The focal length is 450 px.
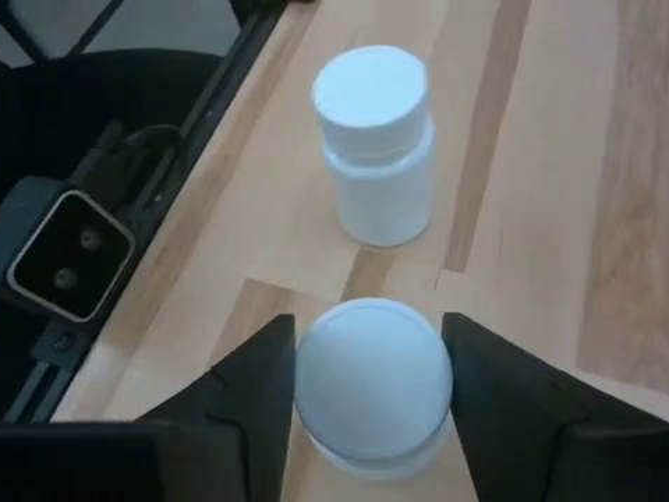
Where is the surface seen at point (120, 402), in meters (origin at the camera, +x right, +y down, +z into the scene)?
(-0.085, 0.060, 0.178)

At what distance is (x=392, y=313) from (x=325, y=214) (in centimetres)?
10.7

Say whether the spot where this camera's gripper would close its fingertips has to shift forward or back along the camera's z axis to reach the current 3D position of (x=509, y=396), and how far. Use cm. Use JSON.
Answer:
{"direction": "back", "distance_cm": 3.7}

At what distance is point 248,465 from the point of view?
6.4cm

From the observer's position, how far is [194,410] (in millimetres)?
60

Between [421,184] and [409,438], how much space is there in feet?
0.32

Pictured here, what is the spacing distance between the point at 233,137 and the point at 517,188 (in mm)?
141

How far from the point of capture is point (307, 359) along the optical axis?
100 millimetres

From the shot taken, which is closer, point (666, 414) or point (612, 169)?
point (666, 414)

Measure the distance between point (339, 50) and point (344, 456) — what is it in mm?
224

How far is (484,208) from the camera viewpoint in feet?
0.63

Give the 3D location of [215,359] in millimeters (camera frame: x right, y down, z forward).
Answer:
(-48, 43, 180)

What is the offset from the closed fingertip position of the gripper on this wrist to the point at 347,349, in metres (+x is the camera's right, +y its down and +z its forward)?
(-0.005, 0.002, -0.009)

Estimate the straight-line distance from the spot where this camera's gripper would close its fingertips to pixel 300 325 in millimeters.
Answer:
76

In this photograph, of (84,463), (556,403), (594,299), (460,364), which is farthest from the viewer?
(594,299)

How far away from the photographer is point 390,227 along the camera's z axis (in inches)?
7.00

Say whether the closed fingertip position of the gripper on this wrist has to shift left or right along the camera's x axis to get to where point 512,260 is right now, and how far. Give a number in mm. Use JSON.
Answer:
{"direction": "right", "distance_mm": 62}

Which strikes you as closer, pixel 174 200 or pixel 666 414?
pixel 666 414

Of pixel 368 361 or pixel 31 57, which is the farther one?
pixel 31 57

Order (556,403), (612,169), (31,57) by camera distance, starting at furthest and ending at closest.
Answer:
(31,57)
(612,169)
(556,403)

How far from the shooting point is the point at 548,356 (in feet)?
0.53

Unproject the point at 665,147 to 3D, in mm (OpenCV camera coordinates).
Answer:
(139, -44, 192)

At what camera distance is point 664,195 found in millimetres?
181

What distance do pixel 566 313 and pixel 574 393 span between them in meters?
0.11

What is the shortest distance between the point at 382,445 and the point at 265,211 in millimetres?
139

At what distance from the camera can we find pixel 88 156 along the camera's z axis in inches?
7.36

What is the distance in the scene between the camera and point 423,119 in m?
0.14
